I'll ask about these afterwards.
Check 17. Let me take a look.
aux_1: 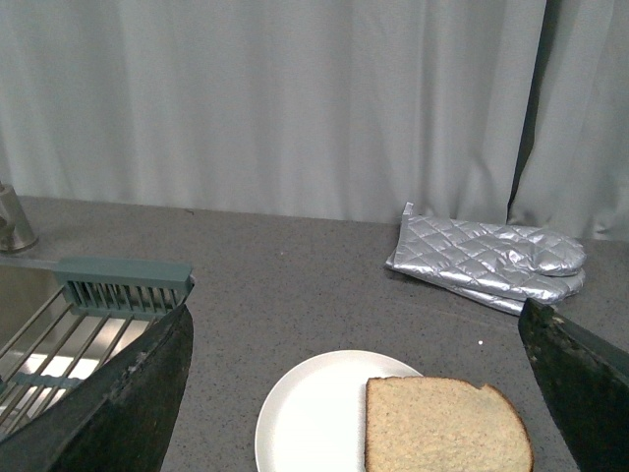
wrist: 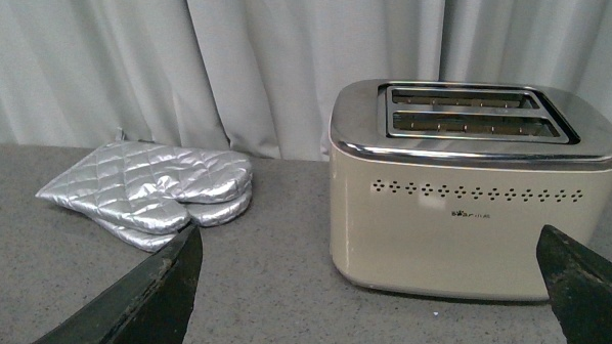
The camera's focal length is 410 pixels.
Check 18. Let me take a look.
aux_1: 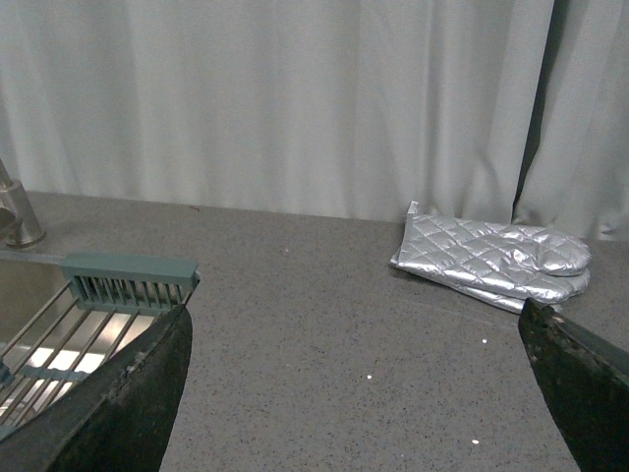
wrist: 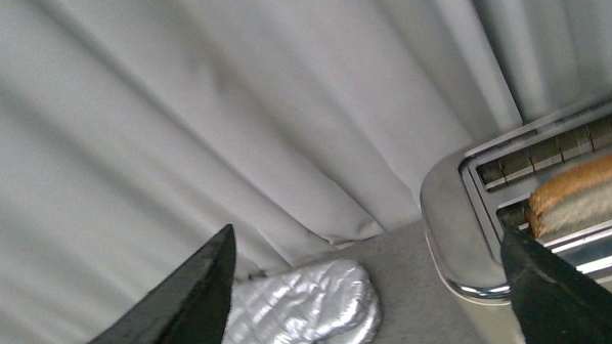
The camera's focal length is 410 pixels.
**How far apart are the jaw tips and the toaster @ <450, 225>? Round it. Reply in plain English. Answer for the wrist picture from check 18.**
The gap is 10in.

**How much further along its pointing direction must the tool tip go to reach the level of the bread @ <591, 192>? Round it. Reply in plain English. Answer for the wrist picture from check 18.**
Close to 6in.

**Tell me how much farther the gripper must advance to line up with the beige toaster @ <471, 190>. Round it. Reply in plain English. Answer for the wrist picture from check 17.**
Estimated 7in.

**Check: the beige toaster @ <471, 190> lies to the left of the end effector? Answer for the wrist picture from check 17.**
No

